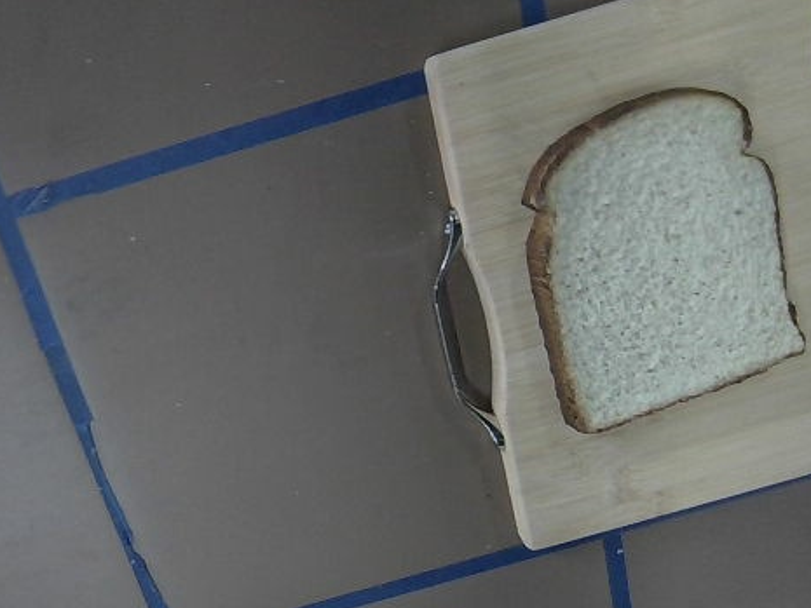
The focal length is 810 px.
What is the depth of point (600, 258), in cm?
34.5
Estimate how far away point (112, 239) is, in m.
0.353
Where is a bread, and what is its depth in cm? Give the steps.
Location: (653, 243)
Endpoints: (619, 106), (692, 396)
Size in pixels = √((692 − 619)² + (396 − 106)²) = 299 px
Physical size ≈ 13.3 cm
Distance from the camera = focal length × physical size / size in pixels = 810 × 13.3 / 299 = 36.0 cm
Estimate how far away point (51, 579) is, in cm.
41.2
